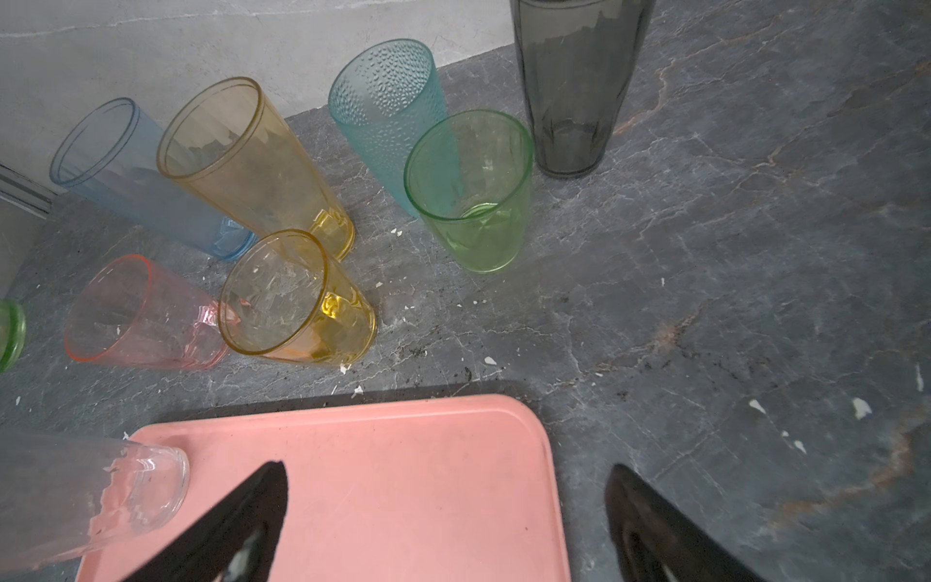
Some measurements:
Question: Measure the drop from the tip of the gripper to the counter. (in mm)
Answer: 144

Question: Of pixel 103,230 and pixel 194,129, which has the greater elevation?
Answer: pixel 194,129

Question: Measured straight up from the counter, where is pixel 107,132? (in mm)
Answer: 132

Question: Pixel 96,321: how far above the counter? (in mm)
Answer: 79

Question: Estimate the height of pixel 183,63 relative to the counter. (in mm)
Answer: 84

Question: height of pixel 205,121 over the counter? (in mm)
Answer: 130

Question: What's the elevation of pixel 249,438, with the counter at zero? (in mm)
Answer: 0

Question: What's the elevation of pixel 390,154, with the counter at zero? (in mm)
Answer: 90

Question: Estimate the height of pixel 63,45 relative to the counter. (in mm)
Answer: 140

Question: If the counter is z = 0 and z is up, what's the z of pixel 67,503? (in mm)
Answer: 86

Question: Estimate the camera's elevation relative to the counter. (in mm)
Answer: 246

